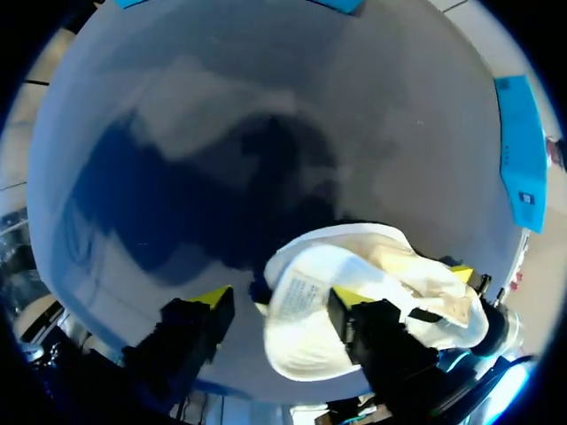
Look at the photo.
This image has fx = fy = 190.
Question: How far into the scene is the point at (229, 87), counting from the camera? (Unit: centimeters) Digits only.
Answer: 12.2

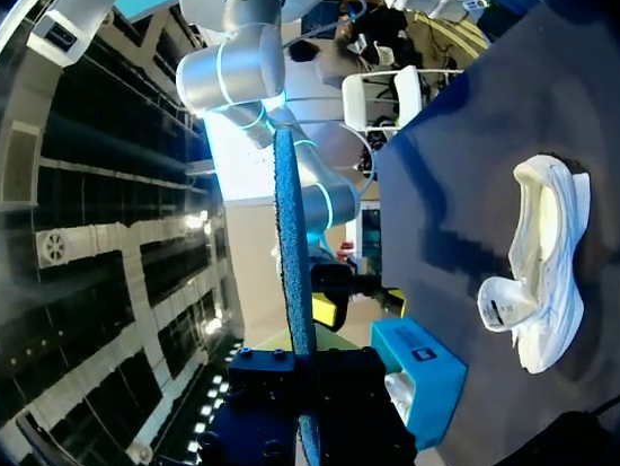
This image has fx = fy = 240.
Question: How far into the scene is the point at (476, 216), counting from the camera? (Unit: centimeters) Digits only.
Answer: 40.2

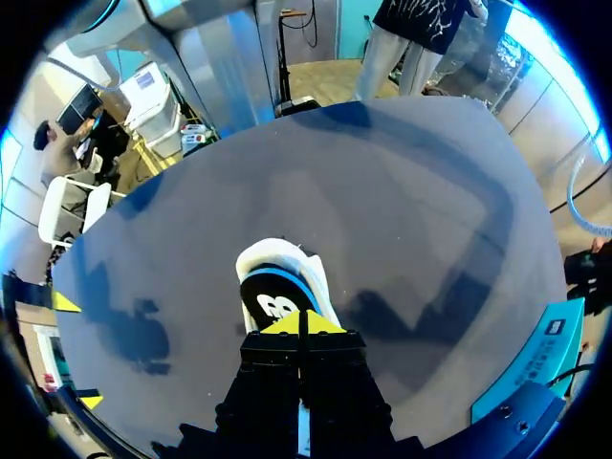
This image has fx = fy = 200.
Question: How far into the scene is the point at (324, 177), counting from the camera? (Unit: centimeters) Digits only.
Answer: 29.0

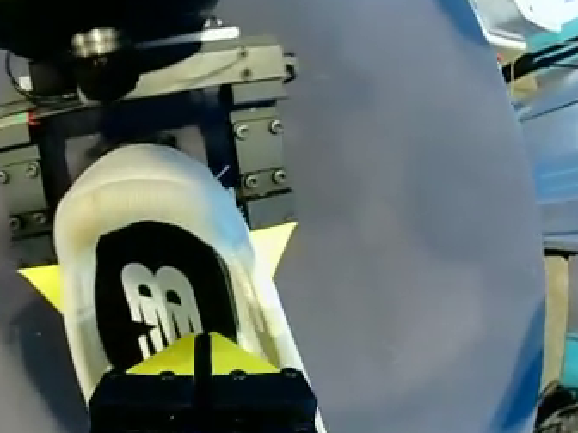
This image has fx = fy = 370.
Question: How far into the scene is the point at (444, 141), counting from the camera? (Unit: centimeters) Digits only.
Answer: 27.0

